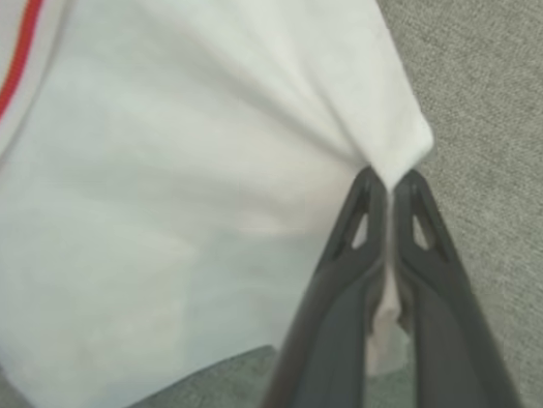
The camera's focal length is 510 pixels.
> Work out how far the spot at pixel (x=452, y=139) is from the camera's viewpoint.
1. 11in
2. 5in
2
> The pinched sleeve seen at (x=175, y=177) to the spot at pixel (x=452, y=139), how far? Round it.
3in
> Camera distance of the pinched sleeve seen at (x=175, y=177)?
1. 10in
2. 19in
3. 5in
3
